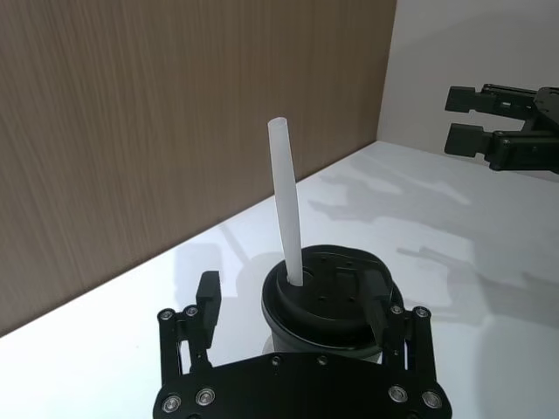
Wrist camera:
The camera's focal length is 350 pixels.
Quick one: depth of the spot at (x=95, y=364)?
It's 288 millimeters away.
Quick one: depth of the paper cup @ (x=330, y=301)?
It's 200 millimeters away.
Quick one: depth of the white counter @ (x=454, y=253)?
It's 433 millimeters away.
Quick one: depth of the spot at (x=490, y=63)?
It's 615 millimeters away.
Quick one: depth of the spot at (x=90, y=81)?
It's 286 millimeters away.
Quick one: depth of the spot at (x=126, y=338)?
It's 312 millimeters away.
